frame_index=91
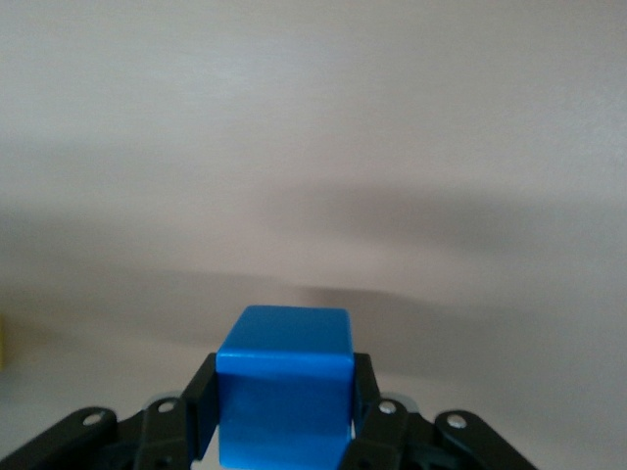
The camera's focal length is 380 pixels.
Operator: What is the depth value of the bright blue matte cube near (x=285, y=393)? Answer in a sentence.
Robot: The bright blue matte cube near (x=285, y=393) is at a depth of 13.4 cm.
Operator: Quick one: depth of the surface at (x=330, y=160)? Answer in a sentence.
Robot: From where the picture was taken, the surface at (x=330, y=160) is about 21.5 cm away.
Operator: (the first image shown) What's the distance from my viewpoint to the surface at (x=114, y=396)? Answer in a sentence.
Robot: The surface at (x=114, y=396) lies at roughly 26.6 cm from the camera.
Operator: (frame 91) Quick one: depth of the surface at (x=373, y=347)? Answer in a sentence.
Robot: Measured from the camera, the surface at (x=373, y=347) is 23.9 cm away.
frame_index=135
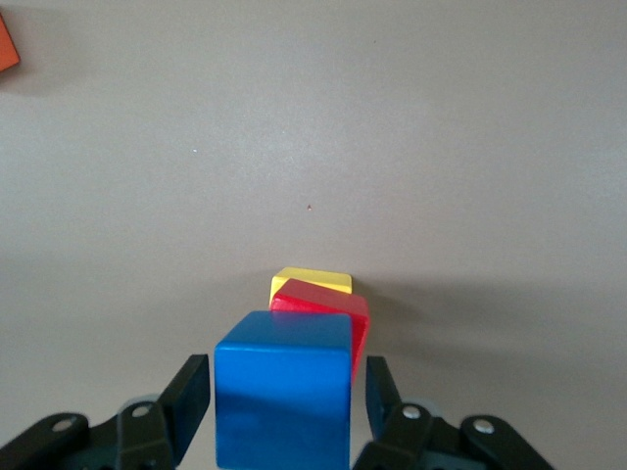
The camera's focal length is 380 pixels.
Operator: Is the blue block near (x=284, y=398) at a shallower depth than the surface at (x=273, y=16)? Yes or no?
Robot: yes
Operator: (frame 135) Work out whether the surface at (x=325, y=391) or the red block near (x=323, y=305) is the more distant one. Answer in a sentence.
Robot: Of the surface at (x=325, y=391) and the red block near (x=323, y=305), the one sitting further away is the red block near (x=323, y=305).
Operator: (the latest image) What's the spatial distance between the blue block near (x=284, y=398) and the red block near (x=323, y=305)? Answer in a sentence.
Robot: The real-world distance between the blue block near (x=284, y=398) and the red block near (x=323, y=305) is approximately 5.5 cm.
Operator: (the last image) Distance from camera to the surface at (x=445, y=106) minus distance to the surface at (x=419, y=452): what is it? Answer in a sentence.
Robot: The front-to-back separation from the surface at (x=419, y=452) back to the surface at (x=445, y=106) is 17.0 cm.
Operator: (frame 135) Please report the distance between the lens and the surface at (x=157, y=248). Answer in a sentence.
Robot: The surface at (x=157, y=248) sits 28.9 cm from the camera.
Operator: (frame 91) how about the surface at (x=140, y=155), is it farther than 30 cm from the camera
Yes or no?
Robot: no
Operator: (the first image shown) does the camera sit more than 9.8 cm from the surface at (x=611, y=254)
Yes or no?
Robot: yes
